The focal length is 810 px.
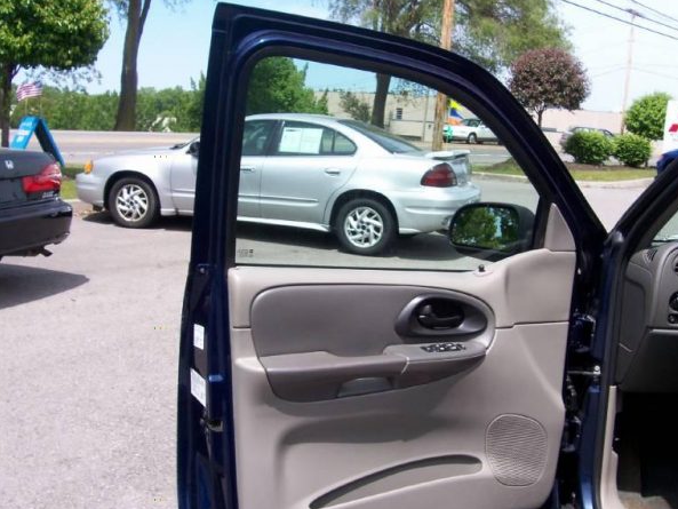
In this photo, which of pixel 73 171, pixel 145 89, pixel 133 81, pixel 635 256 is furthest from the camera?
pixel 145 89

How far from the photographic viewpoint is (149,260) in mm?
8756

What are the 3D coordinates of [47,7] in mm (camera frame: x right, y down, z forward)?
(-4692, -3981, 13463)

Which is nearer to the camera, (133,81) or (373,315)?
(373,315)

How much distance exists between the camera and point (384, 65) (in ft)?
7.57

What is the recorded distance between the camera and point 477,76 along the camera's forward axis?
240 centimetres

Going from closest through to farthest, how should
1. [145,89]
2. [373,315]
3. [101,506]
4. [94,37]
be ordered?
[373,315]
[101,506]
[94,37]
[145,89]

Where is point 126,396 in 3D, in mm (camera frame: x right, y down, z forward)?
(-1260, 843, 4885)

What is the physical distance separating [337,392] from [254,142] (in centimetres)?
72

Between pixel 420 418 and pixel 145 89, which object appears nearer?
pixel 420 418

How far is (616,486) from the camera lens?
2696mm

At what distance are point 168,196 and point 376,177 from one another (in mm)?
8393

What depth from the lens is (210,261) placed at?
2.17 meters

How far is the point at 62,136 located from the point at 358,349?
106ft

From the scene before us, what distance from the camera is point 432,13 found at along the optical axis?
103 feet

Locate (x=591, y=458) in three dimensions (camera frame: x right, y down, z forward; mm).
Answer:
(806, 649, 2542)

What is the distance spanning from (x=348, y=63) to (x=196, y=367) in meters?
0.94

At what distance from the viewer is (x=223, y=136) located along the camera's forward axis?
2.13 meters

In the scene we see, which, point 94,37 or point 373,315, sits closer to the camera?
point 373,315

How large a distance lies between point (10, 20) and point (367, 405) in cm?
1300

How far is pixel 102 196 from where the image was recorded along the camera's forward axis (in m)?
10.9

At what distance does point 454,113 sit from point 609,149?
25889 mm

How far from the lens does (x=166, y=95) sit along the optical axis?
49352mm
